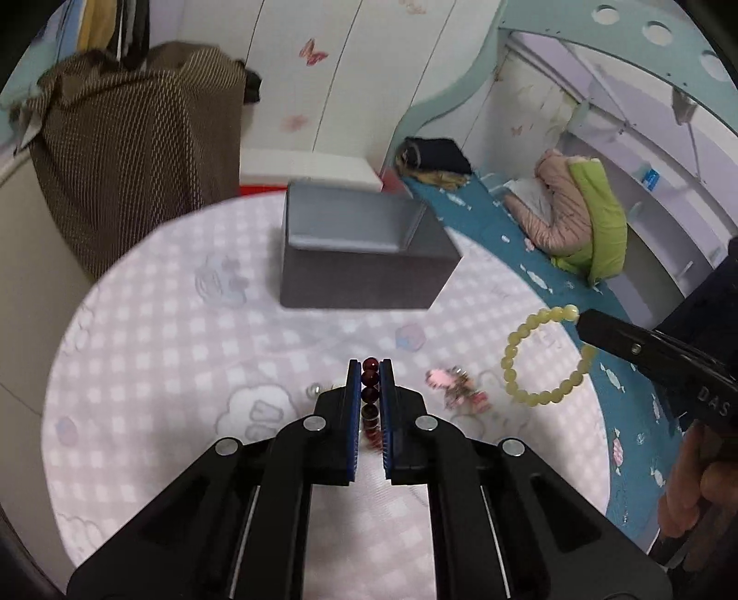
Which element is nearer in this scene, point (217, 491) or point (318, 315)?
point (217, 491)

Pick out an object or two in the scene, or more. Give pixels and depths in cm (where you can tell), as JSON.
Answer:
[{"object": "pink checked cloth", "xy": [161, 332], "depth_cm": 17.5}, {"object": "single pearl", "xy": [313, 390]}, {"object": "dark red bead bracelet", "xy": [371, 395]}, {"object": "open grey metal box", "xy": [360, 252], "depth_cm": 19.6}]

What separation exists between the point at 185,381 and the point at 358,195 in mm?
220

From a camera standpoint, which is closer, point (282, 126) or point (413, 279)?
point (413, 279)

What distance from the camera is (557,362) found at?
277mm

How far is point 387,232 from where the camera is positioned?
30.4cm

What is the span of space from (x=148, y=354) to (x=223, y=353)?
0.207ft

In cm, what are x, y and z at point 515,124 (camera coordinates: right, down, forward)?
(86.3, -102.0, 128.5)

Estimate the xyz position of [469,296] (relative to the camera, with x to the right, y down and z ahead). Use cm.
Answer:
(11.2, -0.1, 30.6)

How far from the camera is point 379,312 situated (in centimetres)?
25.3

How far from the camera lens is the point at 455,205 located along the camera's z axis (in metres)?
1.135

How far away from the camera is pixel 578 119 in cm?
121.5

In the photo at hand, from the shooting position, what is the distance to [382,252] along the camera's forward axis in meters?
0.200

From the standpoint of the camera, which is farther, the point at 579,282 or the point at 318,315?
the point at 579,282

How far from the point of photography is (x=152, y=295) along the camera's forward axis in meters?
0.191

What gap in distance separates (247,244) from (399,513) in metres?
0.266

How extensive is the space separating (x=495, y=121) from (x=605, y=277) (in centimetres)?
103.4

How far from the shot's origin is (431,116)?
1184 mm
